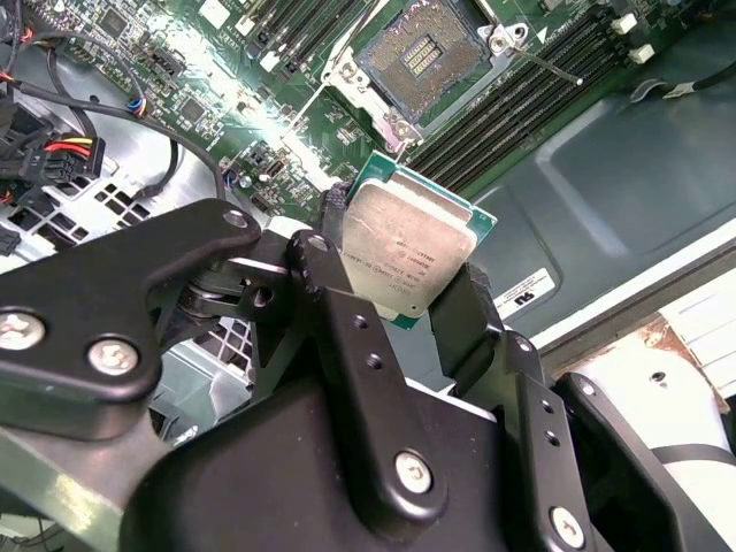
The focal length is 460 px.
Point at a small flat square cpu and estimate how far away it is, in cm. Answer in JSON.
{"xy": [414, 230], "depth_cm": 14.6}
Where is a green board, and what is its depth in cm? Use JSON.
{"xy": [208, 69], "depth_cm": 26.4}
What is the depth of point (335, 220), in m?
0.139
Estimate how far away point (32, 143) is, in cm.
22.3
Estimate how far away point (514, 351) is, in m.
0.119
